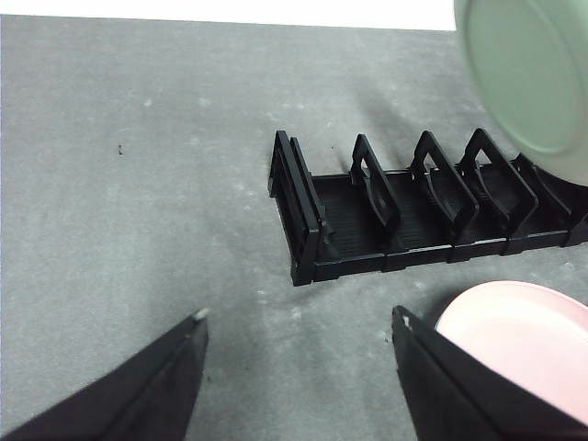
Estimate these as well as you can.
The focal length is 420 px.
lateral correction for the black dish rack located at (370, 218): Right.
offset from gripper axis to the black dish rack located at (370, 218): Right by 7 cm / down by 7 cm.
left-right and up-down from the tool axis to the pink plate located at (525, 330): Right by 20 cm / down by 15 cm.
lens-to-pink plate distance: 37 cm.
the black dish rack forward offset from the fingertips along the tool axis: 28 cm.
